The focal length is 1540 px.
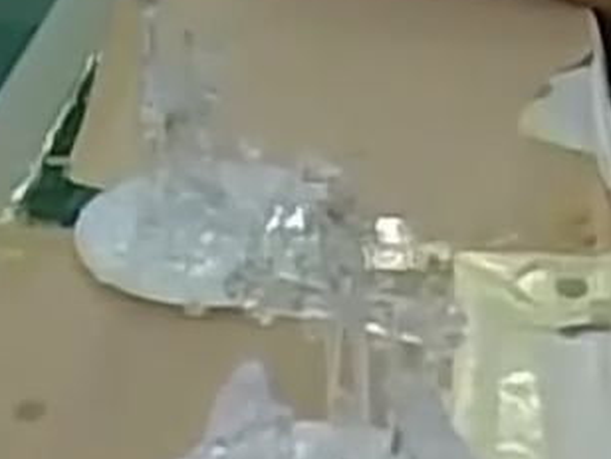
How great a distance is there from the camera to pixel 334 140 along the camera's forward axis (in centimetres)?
102.7

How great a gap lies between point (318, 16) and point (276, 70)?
0.061 m

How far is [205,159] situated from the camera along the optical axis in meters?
0.685

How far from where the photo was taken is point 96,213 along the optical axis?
73.3 centimetres

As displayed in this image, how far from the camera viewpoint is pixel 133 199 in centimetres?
72.2

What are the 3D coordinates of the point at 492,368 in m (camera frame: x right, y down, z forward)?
(0.077, 0.057, 0.635)

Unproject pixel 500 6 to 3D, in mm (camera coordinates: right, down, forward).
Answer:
(113, -129, 890)

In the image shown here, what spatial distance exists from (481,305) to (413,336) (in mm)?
175

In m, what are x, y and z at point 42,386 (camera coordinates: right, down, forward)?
(-0.108, 0.064, 0.633)

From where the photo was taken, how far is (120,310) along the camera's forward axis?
26.50 inches

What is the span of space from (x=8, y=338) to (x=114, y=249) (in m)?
0.081

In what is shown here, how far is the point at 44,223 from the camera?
29.03 inches

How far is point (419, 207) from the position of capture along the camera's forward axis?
99.3cm

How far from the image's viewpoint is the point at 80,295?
0.679m

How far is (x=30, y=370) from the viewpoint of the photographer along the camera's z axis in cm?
63.6

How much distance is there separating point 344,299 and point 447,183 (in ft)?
1.486
